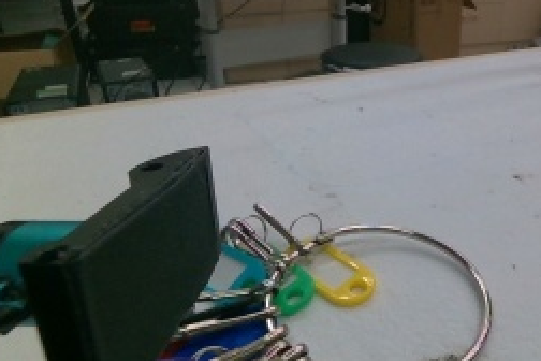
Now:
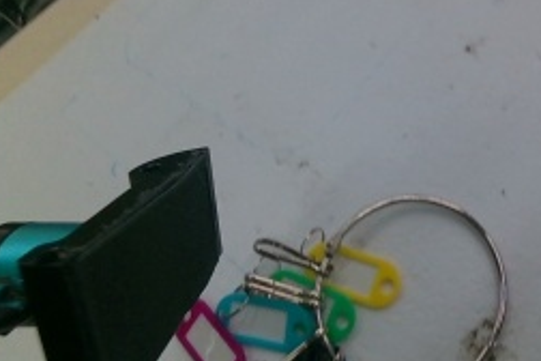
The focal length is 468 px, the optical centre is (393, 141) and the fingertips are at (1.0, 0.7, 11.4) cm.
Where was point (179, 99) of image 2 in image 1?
[258, 139]
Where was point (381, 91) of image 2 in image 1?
[425, 176]
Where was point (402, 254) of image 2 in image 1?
[387, 276]
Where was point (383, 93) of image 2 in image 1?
[427, 178]
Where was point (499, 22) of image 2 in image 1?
out of view
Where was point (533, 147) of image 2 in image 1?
out of view
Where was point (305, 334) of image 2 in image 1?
[252, 288]
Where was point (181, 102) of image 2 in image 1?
[258, 140]
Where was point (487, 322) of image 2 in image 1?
[453, 358]
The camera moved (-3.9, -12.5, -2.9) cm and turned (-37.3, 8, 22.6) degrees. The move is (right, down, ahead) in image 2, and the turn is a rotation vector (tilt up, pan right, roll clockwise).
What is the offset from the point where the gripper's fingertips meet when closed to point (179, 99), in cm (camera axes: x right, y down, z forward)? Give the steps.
Same point in image 1: (258, 139)
Lens distortion: small
With the camera's turn undone = (258, 139) rotated by (37.3, -8, -22.6) degrees = (87, -127)
Parallax in y = -127 − 99 = -226 px
Pixels from centre = -127 − 141 = -268 px
Depth = (focal length × move down − pixels from centre × move ahead) / parallax = (468 × (-12.5) − (-268) × (-2.9)) / (-226) = (-5850 − 777.2) / (-226) = -6627.2 / (-226) = 29.3 cm
Right of the camera = (x − centre x) × depth / focal length = (179 − 393) × 29.3 / 468 = -13.4 cm
Down from the camera = (y − centre y) × depth / focal length = (99 − 141) × 29.3 / 468 = -2.6 cm
Offset = (right, down, depth) − fingertips = (-13.4, -2.6, 29.3) − (1.0, 0.7, 11.4) = (-14.4, -3.3, 17.9) cm
If I closed now, would that point be between the fingertips? no
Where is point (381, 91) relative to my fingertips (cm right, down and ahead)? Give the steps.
Same point in image 1: (425, 176)
Lens distortion: small
With the camera's turn undone = (425, 176) rotated by (37.3, -8, -22.6) degrees = (302, -159)
Parallax in y = -159 − 91 = -250 px
Pixels from centre = -159 − 141 = -300 px
Depth = (focal length × move down − pixels from centre × move ahead) / parallax = (468 × (-12.5) − (-300) × (-2.9)) / (-250) = (-5850 − 870) / (-250) = -6720 / (-250) = 26.9 cm
Right of the camera = (x − centre x) × depth / focal length = (381 − 393) × 26.9 / 468 = -0.7 cm
Down from the camera = (y − centre y) × depth / focal length = (91 − 141) × 26.9 / 468 = -2.9 cm
Offset = (right, down, depth) − fingertips = (-0.7, -2.9, 26.9) − (1.0, 0.7, 11.4) = (-1.7, -3.6, 15.5) cm
If I closed now, would that point be between the fingertips? no
